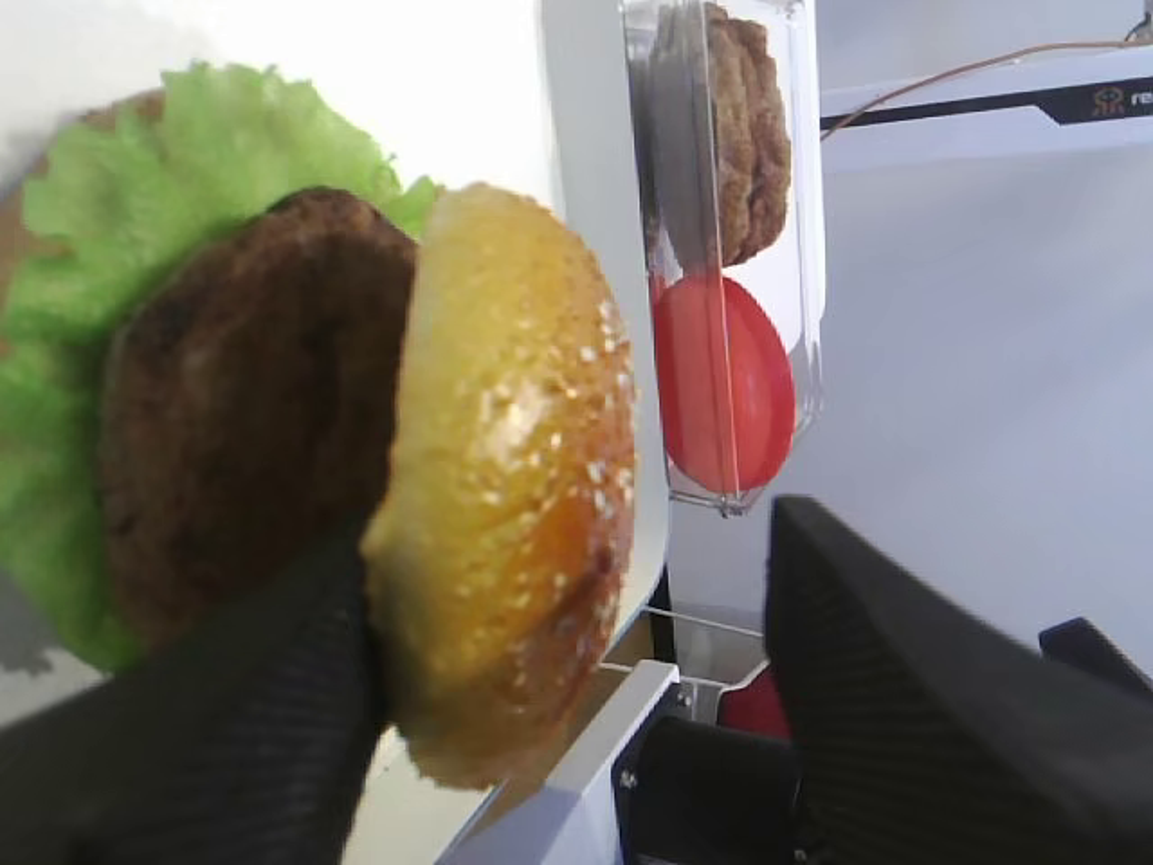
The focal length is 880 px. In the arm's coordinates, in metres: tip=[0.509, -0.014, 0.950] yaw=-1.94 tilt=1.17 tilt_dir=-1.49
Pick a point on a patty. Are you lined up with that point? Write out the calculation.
Patty: at (254, 406)
Where the gripper would land if lowered vertically: (586, 595)
Error right in the picture ~ -0.009 m
Error up in the picture ~ 0.026 m
Picture right, in the arm's axes = (cos(yaw), sin(yaw)) = (cos(-1.94), sin(-1.94)) = (-0.361, -0.933)
Picture up, in the arm's axes = (-sin(yaw), cos(yaw)) = (0.933, -0.361)
Move = error right * picture right + error up * picture up = -0.009 * (-0.361, -0.933) + 0.026 * (0.933, -0.361) = (0.028, -0.001) m
Target = tip + move = (0.509, -0.014) + (0.028, -0.001) = (0.537, -0.015) m
Distance to move = sqrt(0.028**2 + (-0.001)**2) = 0.028 m
Lined up (within 0.02 m)? 0.028 >= 0.02, so no
